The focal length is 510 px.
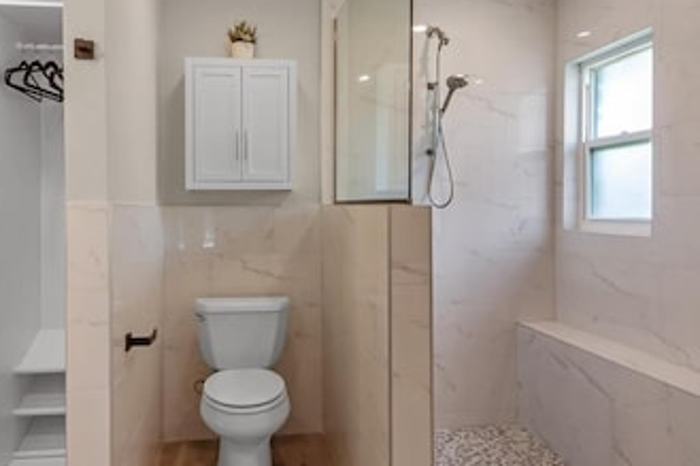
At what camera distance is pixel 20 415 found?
2194 mm

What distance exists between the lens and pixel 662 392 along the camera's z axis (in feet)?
6.91

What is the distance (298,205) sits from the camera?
2816mm

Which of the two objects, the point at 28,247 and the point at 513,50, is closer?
the point at 28,247

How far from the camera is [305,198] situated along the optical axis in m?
2.83

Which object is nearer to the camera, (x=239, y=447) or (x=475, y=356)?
(x=239, y=447)

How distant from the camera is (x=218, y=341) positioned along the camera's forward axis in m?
2.49

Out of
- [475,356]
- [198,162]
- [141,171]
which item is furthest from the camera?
[475,356]

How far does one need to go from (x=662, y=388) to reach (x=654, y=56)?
1394 mm

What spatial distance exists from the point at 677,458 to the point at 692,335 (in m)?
0.48

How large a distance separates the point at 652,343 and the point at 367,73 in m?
1.70

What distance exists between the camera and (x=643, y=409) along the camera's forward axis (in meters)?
2.20

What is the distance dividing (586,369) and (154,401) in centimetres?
200

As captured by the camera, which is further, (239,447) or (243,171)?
(243,171)

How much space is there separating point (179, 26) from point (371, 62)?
1.21m

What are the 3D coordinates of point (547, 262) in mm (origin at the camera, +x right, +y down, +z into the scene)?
(1080, 151, 3035)

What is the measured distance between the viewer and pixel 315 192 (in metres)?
2.84

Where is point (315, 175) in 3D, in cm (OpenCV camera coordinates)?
(-22, -33, 283)

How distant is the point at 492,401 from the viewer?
3.02 m

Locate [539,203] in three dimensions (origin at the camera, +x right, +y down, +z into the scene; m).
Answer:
(1.03, -0.18, 3.00)

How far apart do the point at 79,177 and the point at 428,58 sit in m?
1.88

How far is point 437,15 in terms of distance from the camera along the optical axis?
9.38ft

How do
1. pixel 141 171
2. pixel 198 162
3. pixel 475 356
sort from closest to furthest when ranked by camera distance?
pixel 141 171 → pixel 198 162 → pixel 475 356
